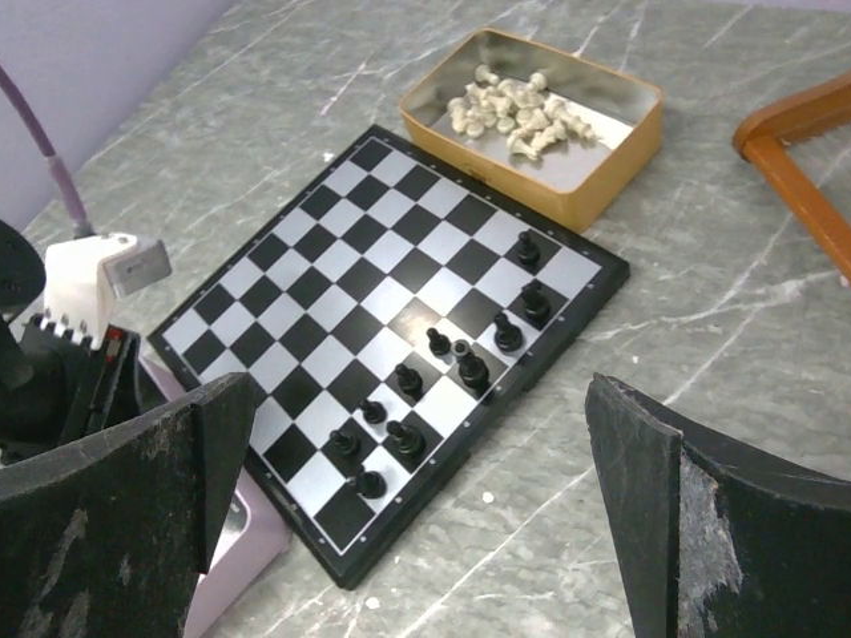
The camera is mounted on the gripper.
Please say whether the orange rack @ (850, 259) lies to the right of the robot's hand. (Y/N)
Y
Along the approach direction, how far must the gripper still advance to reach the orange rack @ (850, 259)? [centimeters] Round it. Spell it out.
seventeen centimetres
